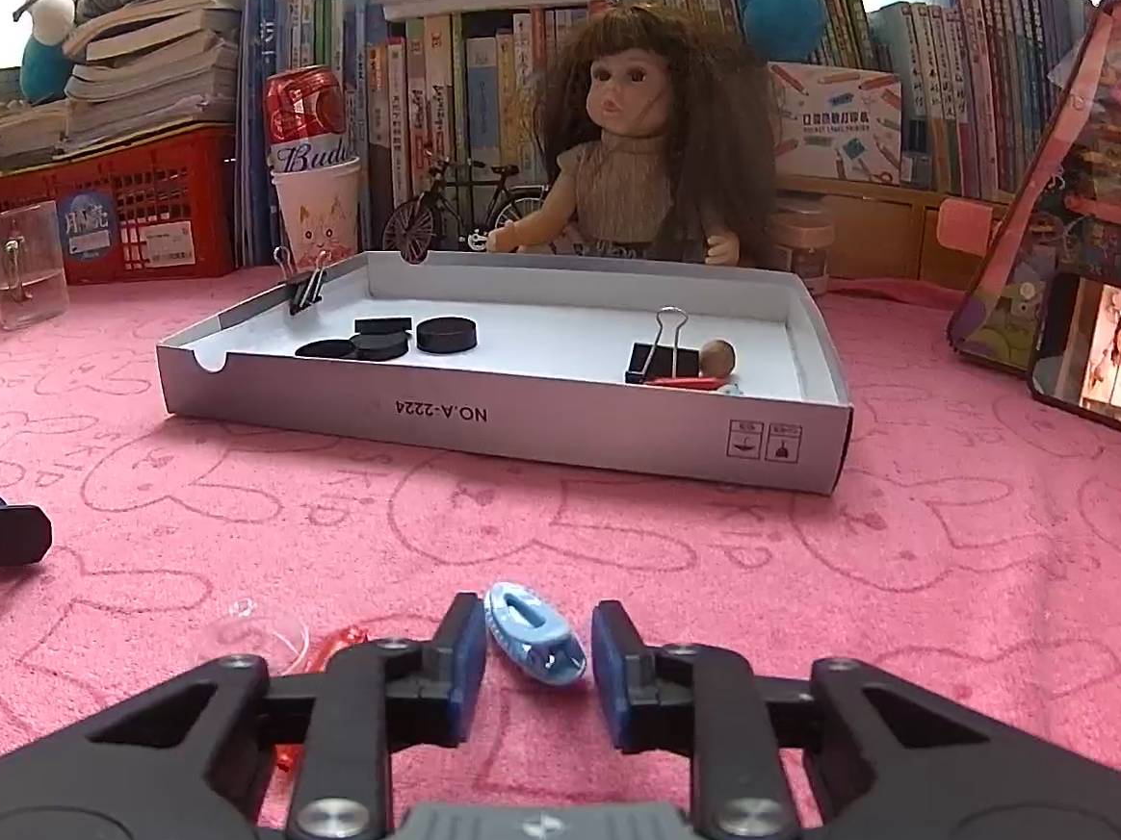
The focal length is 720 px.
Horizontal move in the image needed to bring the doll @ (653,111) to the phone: right.
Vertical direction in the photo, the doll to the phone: down.
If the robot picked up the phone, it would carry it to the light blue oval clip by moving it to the left in the frame.
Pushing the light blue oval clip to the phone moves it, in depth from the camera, farther
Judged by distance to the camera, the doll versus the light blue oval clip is farther.
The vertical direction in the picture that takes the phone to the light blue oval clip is down.
